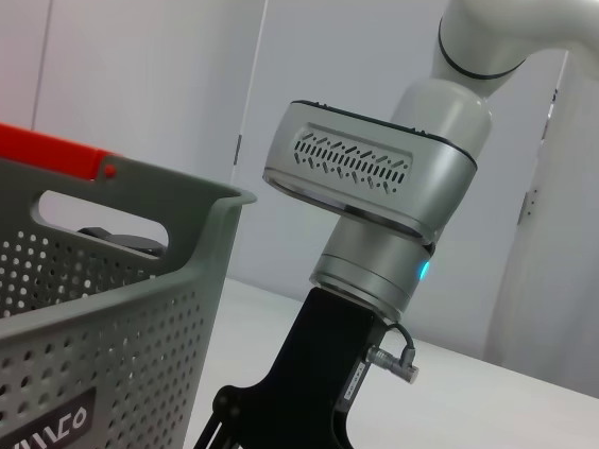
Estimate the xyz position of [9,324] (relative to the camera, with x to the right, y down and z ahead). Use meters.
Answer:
(-0.096, 0.033, 0.217)

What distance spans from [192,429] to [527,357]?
538mm

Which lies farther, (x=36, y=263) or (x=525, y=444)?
(x=525, y=444)

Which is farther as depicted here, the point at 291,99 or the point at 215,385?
the point at 291,99

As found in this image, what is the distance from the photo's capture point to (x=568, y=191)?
82.4 cm

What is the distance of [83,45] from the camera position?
23.13 inches

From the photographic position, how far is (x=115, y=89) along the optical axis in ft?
2.111

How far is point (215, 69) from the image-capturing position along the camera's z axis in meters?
0.814

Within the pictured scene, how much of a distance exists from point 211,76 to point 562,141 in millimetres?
445

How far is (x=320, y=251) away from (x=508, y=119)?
29.5 centimetres

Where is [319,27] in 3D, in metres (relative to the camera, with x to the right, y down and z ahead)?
(0.026, -0.260, 0.855)

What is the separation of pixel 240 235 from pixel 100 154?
46.5 cm

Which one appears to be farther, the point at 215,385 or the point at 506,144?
the point at 506,144

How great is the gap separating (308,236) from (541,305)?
31.9 centimetres

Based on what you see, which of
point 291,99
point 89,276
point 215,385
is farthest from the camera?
point 291,99

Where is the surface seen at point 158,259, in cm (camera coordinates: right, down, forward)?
(-9.5, 2.4, 44.0)

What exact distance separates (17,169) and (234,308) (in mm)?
370

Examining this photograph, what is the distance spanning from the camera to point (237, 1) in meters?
0.831

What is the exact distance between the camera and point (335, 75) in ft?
2.808

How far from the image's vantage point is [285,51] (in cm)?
86.9

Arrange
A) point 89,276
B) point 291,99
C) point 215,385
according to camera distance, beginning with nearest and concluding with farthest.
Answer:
point 89,276, point 215,385, point 291,99

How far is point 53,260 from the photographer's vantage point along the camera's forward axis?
468mm

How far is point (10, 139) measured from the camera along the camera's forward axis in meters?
0.464
